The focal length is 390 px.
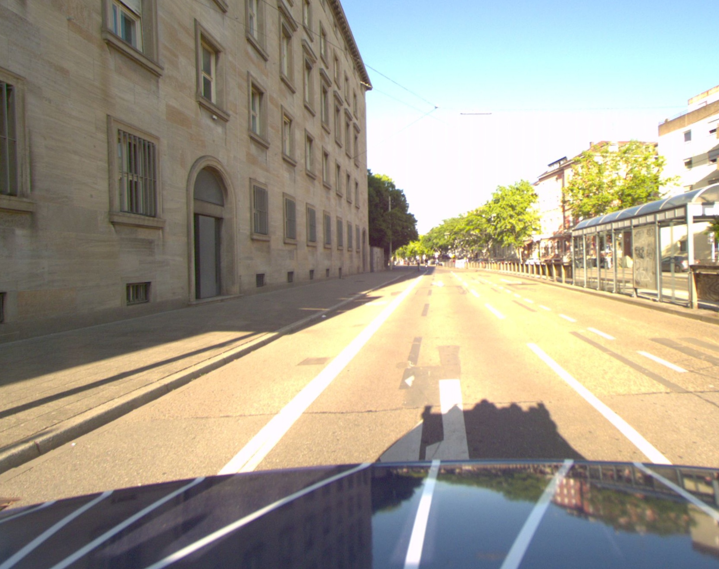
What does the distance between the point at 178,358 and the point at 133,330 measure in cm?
315

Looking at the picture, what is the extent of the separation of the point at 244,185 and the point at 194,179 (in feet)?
10.8

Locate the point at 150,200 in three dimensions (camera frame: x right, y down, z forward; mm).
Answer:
(-5294, -2195, 11321)

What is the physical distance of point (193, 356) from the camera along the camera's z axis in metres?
7.53

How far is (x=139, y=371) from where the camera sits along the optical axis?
264 inches

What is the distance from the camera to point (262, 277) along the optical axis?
1779 centimetres

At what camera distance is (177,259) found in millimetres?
12347

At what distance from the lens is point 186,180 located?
12.7m

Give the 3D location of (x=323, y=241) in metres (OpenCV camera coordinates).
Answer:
(-2.22, -2.74, 25.98)

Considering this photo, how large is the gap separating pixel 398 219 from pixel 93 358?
48.7 metres

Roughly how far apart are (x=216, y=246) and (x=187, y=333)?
6.16m

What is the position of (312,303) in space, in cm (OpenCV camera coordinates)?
(-164, 69, 1513)

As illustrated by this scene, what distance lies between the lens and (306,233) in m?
23.0

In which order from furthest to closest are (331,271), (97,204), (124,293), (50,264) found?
(331,271) → (124,293) → (97,204) → (50,264)

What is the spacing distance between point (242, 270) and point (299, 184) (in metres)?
7.61

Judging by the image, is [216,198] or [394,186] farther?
[394,186]

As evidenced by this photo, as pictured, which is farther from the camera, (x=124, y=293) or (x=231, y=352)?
(x=124, y=293)

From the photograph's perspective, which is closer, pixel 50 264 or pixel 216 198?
pixel 50 264

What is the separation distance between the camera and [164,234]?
11866mm

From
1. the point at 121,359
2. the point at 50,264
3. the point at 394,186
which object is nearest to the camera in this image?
the point at 121,359

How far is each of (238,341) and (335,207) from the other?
839 inches

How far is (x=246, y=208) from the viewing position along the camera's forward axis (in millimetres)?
16208

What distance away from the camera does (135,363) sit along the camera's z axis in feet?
23.4
